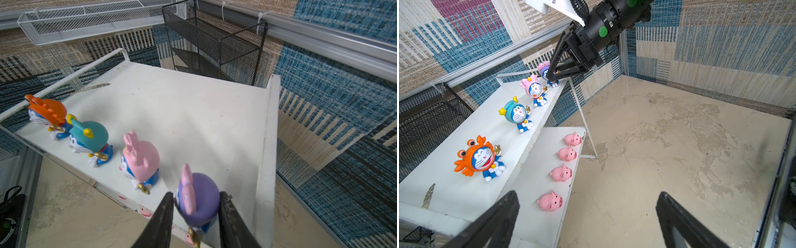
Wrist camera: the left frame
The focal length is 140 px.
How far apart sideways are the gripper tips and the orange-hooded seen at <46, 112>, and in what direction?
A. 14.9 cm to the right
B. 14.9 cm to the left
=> B.
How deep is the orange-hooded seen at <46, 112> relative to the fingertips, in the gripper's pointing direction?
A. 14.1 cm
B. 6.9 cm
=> B.
